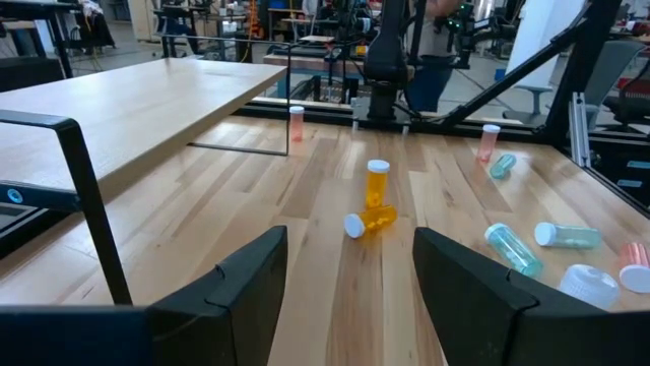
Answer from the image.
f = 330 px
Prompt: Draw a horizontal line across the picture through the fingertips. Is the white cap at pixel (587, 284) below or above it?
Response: below

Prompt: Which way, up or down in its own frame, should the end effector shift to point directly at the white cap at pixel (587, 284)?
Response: down

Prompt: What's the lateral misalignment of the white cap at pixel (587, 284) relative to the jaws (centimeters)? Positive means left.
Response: -18.7

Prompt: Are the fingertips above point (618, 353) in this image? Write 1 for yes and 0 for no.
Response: 1

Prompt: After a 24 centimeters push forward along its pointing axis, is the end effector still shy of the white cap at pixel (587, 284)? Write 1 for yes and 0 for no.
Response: 0

